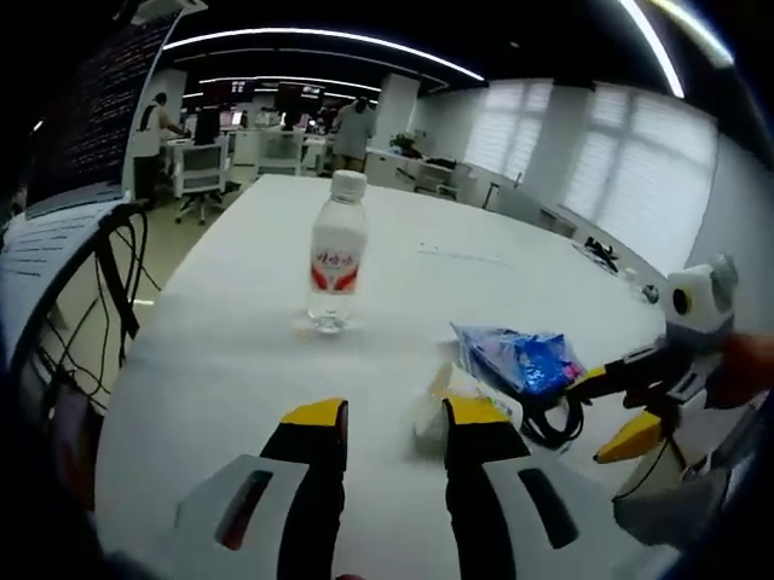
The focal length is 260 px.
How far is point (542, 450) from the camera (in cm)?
21.3
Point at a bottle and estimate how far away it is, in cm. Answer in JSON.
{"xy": [340, 235], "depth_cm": 22.9}
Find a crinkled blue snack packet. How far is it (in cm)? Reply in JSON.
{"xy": [533, 365], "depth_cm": 27.3}
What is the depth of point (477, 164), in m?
3.770
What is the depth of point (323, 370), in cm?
25.5
